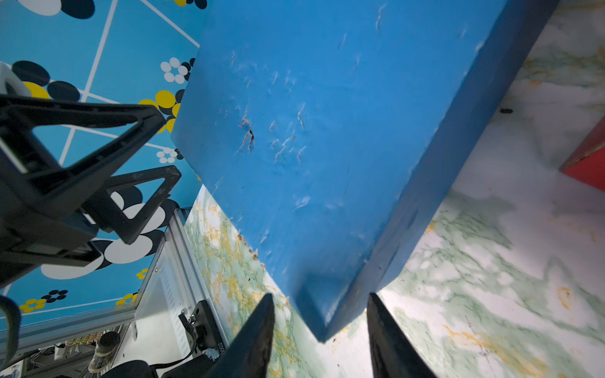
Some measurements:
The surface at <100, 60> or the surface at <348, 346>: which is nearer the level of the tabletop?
surface at <348, 346>
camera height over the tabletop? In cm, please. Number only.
20.7
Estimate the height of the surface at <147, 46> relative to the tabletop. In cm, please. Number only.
12.5
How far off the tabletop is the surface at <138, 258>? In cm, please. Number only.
3.0
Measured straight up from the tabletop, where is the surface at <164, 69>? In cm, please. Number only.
9.9
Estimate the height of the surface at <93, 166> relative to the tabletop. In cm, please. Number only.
18.3
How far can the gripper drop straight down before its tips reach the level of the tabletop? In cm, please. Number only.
12.2
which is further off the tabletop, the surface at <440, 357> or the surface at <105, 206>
surface at <105, 206>
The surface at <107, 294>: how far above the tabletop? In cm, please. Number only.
6.0
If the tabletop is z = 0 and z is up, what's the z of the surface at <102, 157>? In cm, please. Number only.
17.9
